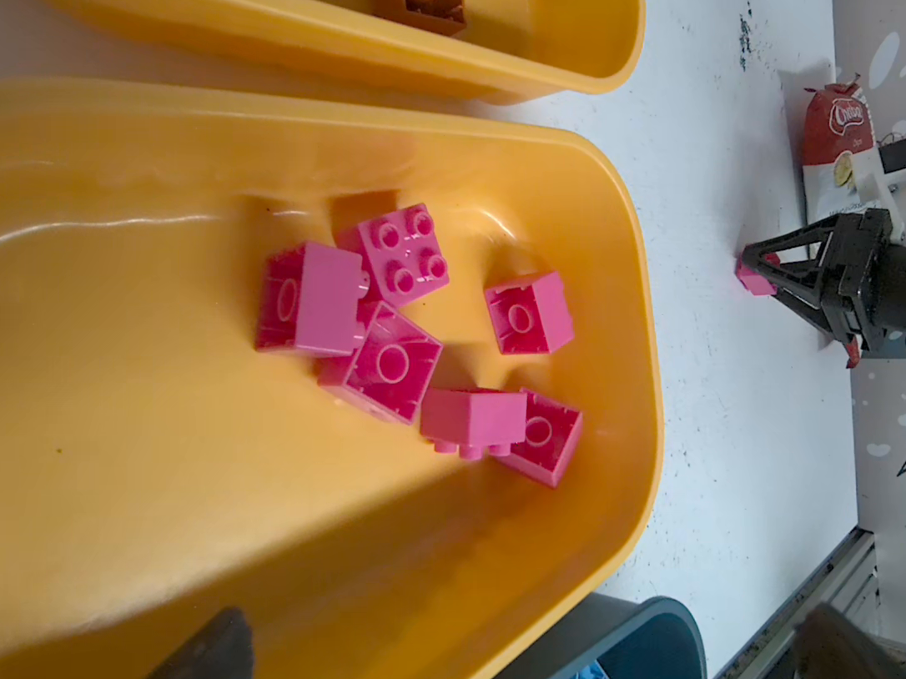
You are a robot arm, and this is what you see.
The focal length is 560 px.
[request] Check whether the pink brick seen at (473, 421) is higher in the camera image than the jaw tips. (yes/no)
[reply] Yes.
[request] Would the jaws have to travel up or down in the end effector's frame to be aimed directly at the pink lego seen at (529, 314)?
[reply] For pointing at the pink lego seen at (529, 314), the required vertical shift in the tool frame is down.
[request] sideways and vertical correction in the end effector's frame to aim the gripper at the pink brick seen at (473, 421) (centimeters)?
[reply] Move the gripper 1.9 cm left and 4.5 cm down.
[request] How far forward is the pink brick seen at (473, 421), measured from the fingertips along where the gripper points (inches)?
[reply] 4.5 in forward.
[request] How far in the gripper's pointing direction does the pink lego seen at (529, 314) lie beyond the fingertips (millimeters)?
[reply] About 165 mm along the axis.
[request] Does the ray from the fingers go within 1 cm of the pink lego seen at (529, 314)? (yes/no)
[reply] no
